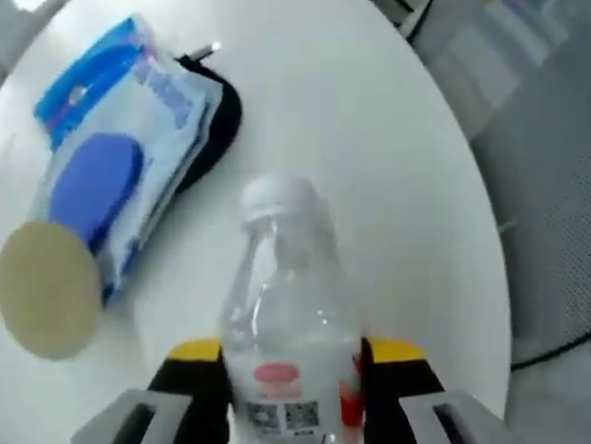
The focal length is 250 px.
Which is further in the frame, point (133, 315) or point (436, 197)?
point (436, 197)

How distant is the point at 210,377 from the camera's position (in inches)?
2.75

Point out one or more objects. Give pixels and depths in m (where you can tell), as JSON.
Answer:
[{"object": "clear plastic water bottle", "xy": [291, 358]}, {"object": "paper cup", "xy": [48, 288]}, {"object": "blue-and-white packet", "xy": [114, 173], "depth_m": 0.115}]

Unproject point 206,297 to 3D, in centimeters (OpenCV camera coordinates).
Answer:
(-4.9, 4.1, 12.5)

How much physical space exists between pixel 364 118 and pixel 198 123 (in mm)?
108

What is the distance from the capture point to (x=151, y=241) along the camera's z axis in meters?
0.132

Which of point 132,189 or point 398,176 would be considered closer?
point 132,189

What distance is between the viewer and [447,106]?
16.1cm

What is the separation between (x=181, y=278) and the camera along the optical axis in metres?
0.128

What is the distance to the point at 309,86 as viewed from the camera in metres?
0.161

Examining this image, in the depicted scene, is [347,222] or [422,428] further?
[347,222]

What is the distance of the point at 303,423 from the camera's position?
2.60 inches

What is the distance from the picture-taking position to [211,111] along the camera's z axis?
4.18 inches

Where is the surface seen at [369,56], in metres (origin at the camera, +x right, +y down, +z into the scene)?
(0.064, -0.146, 0.173)

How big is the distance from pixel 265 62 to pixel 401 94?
11.0cm

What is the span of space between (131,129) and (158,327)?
0.125 metres

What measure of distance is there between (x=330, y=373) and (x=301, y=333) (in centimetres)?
1.9

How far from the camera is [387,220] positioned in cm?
13.7
